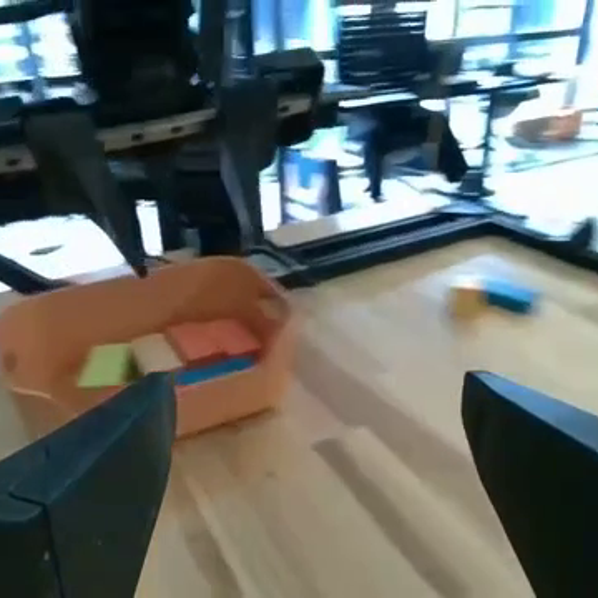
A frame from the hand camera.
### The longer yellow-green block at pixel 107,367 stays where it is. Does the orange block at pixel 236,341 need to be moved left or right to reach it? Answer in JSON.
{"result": "left"}

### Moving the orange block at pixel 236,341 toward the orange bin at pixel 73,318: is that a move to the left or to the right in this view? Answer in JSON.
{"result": "left"}

